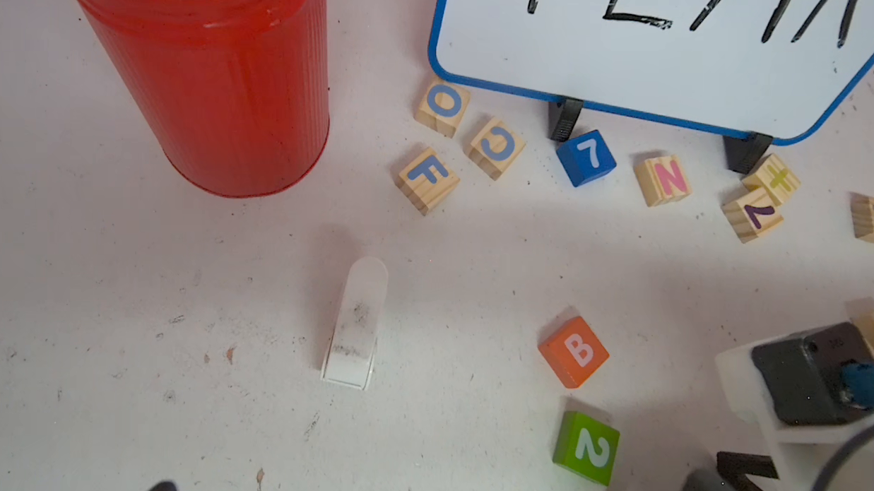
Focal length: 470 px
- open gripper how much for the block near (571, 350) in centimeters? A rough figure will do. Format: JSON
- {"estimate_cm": 3}
